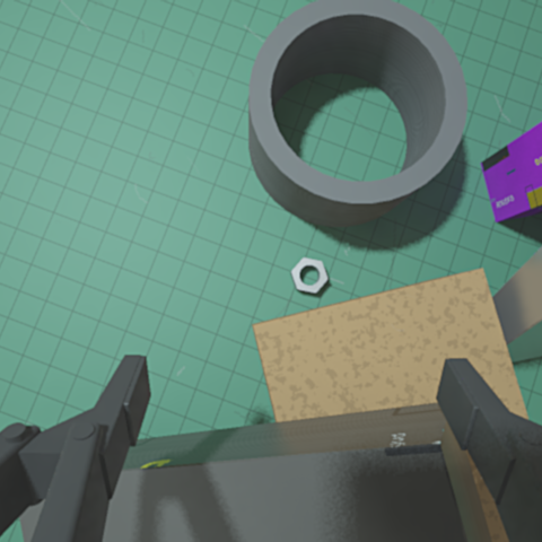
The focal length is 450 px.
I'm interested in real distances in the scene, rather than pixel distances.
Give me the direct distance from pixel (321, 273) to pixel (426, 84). 10 cm
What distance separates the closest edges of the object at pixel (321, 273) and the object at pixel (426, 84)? 2 cm
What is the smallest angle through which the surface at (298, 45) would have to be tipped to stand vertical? 0°
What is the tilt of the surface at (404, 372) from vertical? 90°
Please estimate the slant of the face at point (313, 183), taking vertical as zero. 89°
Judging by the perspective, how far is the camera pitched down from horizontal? 83°
